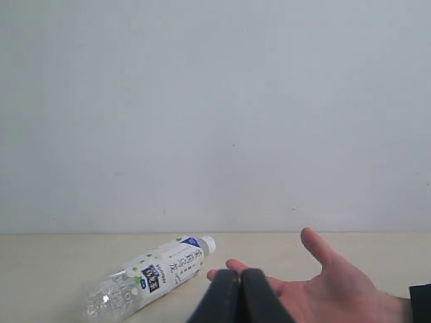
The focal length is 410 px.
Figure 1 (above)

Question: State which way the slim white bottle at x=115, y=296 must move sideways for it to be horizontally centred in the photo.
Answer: right

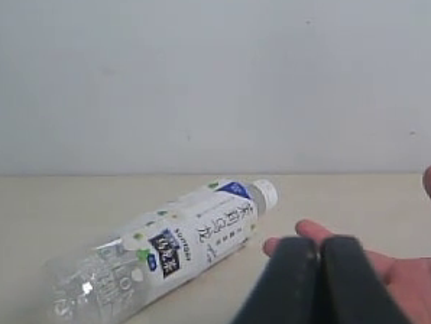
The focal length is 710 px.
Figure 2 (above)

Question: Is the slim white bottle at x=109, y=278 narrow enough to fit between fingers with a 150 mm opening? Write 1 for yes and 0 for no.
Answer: 1

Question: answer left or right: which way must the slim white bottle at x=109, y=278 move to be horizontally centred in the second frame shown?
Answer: right

